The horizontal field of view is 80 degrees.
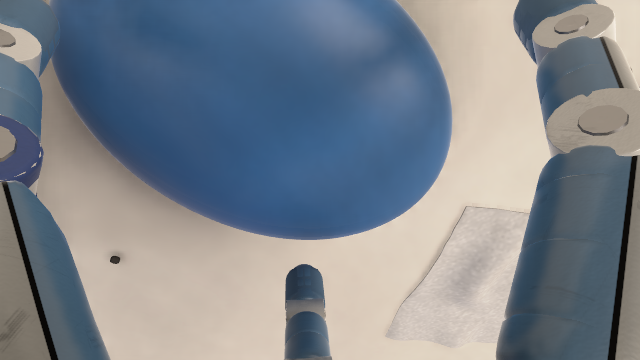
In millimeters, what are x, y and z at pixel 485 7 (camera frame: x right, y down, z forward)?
(73, -76, 169)

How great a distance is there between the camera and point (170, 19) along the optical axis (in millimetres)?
117

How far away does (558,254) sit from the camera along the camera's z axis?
56mm

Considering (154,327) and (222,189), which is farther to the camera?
(154,327)

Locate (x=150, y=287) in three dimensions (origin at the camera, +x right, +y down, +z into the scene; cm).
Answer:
(-12.9, 8.2, 29.3)

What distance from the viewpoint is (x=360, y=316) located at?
34.2 cm

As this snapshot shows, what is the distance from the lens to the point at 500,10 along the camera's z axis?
0.17 meters

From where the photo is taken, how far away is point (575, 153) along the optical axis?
0.07 meters

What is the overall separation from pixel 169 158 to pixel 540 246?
130mm

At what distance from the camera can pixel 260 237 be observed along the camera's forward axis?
0.26m

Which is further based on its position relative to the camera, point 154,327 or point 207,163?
point 154,327

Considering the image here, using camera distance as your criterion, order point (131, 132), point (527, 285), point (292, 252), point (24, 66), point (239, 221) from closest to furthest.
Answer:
point (527, 285)
point (24, 66)
point (131, 132)
point (239, 221)
point (292, 252)

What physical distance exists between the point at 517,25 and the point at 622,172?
0.210ft

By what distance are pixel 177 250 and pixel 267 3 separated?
0.659 ft

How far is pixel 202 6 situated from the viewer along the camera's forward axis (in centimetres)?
11.4

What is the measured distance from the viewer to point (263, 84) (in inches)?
4.83

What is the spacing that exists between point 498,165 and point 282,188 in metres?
0.15

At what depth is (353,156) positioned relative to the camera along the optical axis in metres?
0.14

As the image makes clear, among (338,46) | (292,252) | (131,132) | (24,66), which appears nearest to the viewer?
(24,66)

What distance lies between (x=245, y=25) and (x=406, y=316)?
0.30m

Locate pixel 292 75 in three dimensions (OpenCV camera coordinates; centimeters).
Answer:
(-0.9, -3.3, 12.1)

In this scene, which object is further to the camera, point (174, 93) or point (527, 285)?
point (174, 93)

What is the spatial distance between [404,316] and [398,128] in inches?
10.11
